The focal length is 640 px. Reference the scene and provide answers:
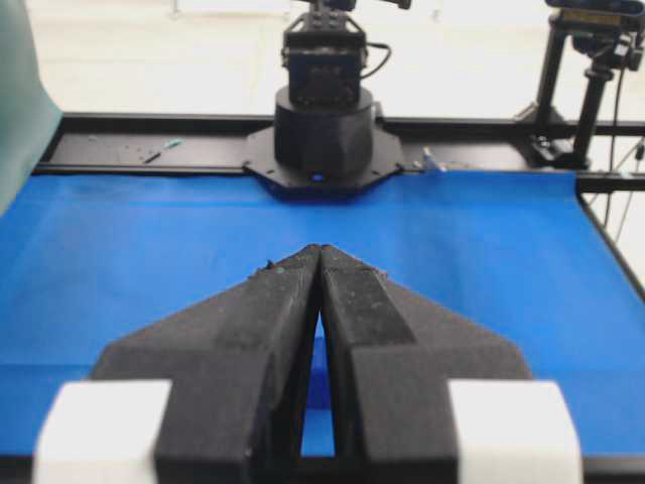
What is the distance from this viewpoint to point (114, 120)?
3.013 feet

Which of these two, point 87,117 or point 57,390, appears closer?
point 57,390

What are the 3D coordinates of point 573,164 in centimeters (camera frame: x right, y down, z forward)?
(34.4, -9.6, 84.1)

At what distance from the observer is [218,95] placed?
284.0cm

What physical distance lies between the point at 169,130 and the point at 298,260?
2.670 feet

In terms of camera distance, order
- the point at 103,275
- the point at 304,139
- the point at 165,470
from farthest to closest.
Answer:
the point at 304,139 > the point at 103,275 > the point at 165,470

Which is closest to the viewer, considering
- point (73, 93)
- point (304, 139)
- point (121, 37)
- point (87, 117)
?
point (304, 139)

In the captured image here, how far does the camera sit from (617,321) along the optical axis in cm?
58.4

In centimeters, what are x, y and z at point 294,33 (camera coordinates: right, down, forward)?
(-1.9, -23.4, 73.6)

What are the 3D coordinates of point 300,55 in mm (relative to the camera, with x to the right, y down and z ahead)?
(-12, -205, 723)

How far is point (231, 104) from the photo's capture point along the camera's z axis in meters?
2.744

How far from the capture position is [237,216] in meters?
0.725

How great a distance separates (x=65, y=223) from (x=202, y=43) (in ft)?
9.745

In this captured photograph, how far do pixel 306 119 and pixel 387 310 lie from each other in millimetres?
639

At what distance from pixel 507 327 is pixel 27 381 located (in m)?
0.410

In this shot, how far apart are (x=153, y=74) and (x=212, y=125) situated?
7.734 feet

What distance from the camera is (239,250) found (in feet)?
2.208

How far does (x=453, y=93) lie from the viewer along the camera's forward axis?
2.630 meters

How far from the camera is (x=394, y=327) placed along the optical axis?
0.100 m

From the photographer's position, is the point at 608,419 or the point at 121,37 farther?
the point at 121,37

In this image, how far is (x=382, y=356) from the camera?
87 millimetres

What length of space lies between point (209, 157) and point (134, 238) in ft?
0.659

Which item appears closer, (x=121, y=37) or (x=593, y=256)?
(x=593, y=256)
